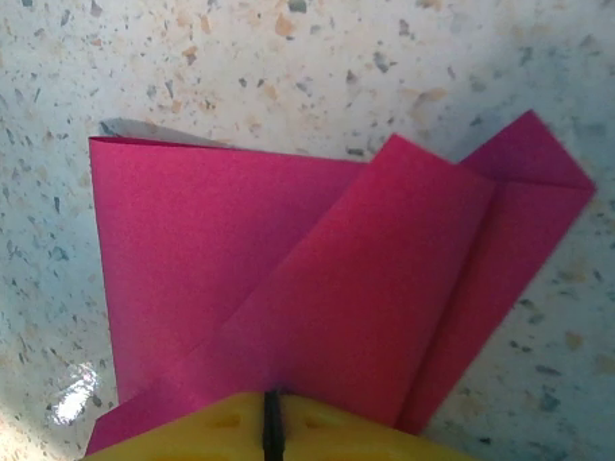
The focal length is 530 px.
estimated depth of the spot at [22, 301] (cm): 12.9
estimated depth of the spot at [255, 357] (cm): 9.6
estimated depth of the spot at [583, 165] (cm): 6.1
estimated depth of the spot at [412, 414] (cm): 8.2
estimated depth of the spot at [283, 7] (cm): 7.4
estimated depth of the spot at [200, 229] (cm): 9.4
